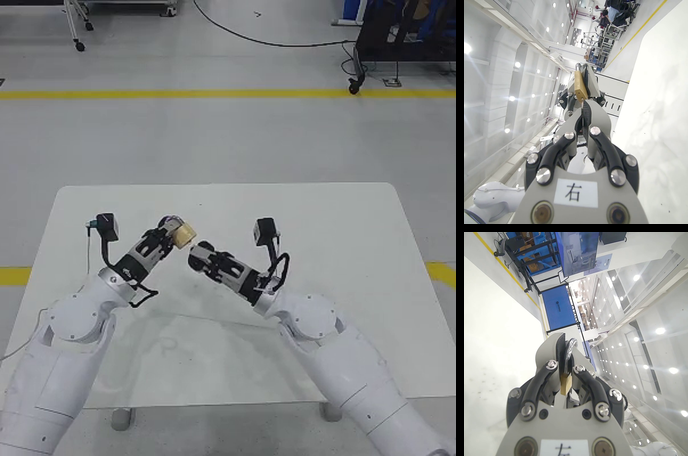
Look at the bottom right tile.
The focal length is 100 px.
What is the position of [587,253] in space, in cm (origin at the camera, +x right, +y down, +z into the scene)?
(24.7, -186.5, 201.9)

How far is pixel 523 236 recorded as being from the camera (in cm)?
195.6

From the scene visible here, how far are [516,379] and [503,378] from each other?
0.06 metres

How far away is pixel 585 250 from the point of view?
1.94 metres

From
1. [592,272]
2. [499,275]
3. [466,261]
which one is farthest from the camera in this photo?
[592,272]

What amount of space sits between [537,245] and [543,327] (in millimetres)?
1892

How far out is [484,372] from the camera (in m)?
0.21

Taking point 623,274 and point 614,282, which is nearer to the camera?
point 623,274

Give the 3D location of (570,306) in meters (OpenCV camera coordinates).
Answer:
(-0.182, -1.208, 3.285)

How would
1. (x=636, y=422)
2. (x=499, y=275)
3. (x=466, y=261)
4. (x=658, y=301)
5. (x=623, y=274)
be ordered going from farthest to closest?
(x=636, y=422), (x=623, y=274), (x=658, y=301), (x=499, y=275), (x=466, y=261)

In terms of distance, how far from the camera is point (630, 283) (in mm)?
5680

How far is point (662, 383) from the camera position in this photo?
5730 mm

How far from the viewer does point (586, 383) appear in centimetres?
10.8

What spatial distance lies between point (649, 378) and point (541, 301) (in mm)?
7353

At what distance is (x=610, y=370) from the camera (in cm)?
855.6

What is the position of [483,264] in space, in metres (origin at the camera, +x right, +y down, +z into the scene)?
(-1.173, -1.021, 1.101)

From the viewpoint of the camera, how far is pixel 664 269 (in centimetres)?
432.3

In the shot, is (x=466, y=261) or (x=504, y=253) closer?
(x=466, y=261)

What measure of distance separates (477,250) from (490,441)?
189.5 cm

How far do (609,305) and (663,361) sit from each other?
14.944ft

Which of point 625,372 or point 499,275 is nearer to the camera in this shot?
point 499,275

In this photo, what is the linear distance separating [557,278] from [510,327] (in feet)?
10.71

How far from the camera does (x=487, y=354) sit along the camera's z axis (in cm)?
23.0
